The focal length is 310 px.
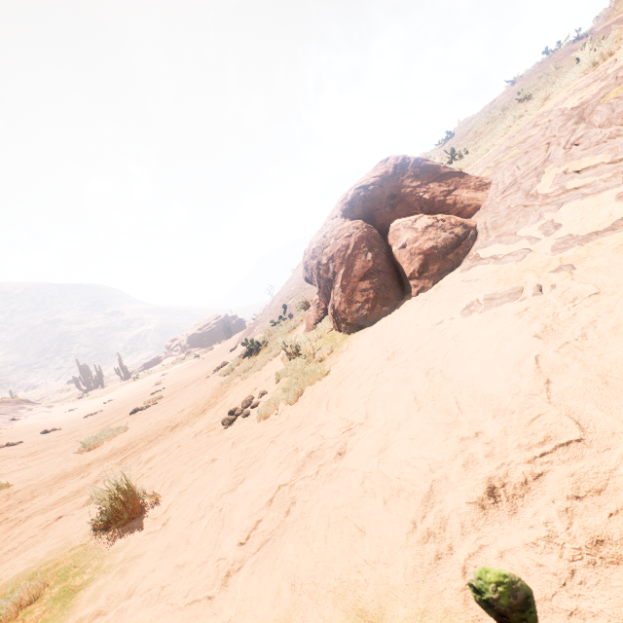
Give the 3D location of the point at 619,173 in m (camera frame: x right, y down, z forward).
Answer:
(3.24, -1.45, 3.28)

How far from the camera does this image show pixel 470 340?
2768mm

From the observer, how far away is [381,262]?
194 inches

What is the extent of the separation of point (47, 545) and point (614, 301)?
5267 millimetres

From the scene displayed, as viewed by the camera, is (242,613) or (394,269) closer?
(242,613)

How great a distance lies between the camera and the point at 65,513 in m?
3.68

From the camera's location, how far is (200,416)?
18.6ft

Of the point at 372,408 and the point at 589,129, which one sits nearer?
the point at 372,408

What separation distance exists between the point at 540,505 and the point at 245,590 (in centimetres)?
145

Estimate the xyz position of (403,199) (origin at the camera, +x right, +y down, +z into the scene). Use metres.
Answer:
(1.68, -2.05, 5.68)

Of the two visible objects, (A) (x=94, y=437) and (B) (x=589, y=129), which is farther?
(A) (x=94, y=437)

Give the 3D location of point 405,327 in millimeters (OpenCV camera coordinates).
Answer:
(1175, 201, 3896)

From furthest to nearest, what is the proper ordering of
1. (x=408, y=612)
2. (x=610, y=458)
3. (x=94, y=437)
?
(x=94, y=437), (x=610, y=458), (x=408, y=612)

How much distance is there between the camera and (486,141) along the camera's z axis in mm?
9094

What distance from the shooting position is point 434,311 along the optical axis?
3.71m

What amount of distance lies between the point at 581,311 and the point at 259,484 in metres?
2.75

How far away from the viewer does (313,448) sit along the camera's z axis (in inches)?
100.0

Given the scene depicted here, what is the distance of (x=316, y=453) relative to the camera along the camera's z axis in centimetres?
250

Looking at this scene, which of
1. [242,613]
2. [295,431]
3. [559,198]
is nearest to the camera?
[242,613]

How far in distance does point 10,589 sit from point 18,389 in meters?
91.1

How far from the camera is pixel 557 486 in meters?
1.29

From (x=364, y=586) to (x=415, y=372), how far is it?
5.73ft

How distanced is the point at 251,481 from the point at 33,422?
19.3m
